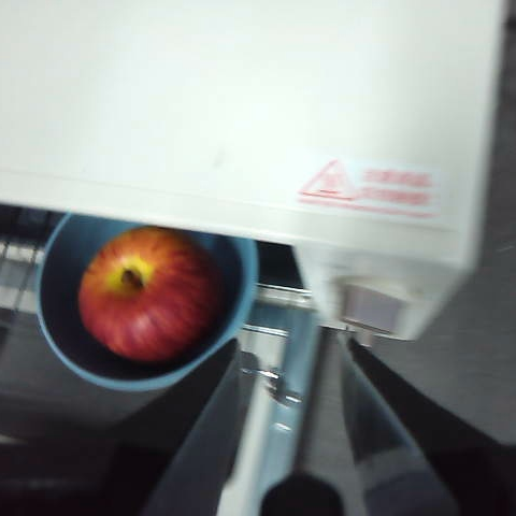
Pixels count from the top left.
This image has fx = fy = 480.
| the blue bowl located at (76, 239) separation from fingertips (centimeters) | 19.0 |
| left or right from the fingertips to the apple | left |
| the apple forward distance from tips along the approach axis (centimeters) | 10.9 |
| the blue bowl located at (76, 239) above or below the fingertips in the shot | above |
